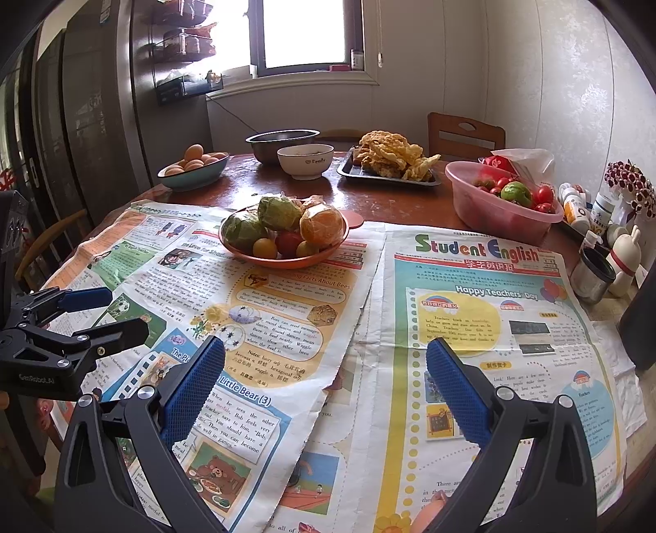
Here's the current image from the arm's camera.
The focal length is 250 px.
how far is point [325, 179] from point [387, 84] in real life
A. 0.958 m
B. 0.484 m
A
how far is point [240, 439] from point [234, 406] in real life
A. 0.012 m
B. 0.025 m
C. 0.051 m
B
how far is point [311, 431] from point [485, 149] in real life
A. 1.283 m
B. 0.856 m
A
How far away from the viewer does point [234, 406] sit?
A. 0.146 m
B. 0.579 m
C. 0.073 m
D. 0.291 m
A
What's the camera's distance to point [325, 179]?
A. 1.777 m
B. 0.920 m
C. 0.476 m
C
